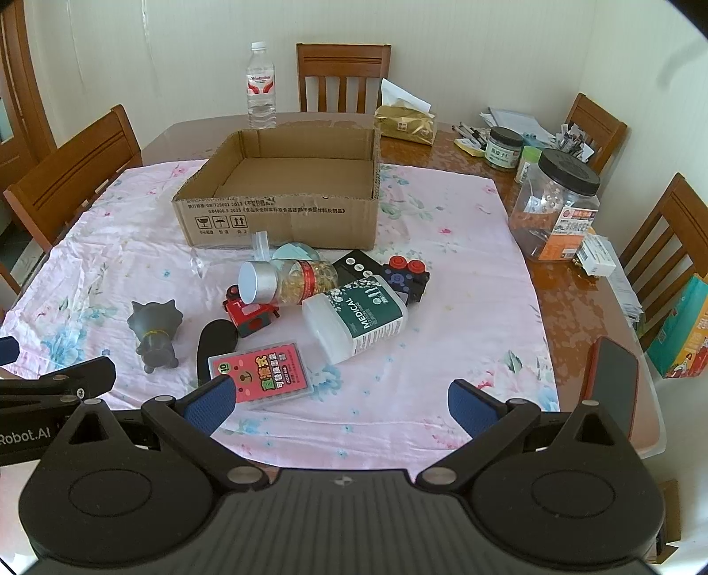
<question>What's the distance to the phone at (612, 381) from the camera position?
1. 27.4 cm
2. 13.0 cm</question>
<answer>1</answer>
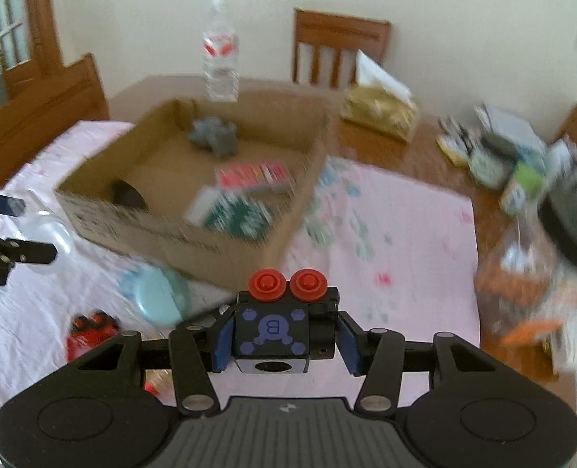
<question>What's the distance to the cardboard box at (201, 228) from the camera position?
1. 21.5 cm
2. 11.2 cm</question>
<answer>1</answer>
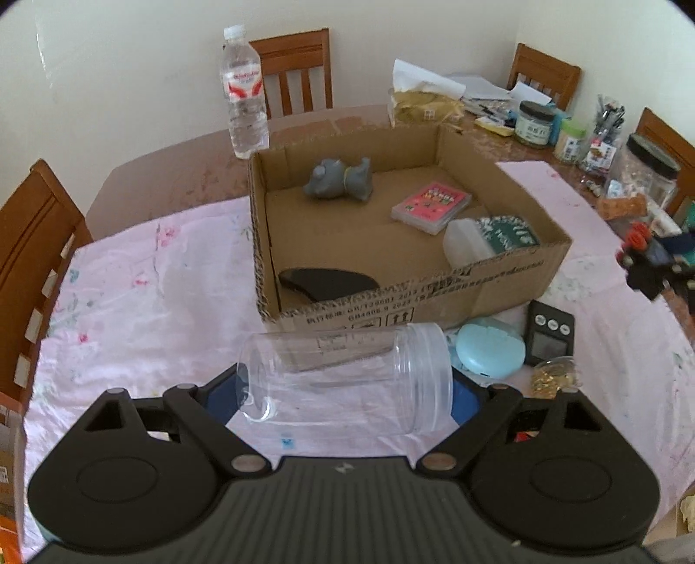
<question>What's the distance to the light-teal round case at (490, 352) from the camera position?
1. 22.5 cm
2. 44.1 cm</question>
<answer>1</answer>
